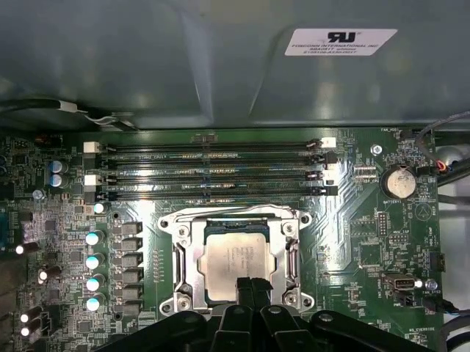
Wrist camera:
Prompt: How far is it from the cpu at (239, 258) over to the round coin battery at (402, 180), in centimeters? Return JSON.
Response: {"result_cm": 12.2}

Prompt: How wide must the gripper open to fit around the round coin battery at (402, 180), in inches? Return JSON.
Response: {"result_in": 0.9}

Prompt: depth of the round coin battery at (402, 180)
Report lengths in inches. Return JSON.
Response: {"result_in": 7.7}

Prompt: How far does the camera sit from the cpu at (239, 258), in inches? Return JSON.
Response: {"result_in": 7.4}

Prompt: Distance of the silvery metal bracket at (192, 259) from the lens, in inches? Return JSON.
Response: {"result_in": 7.4}

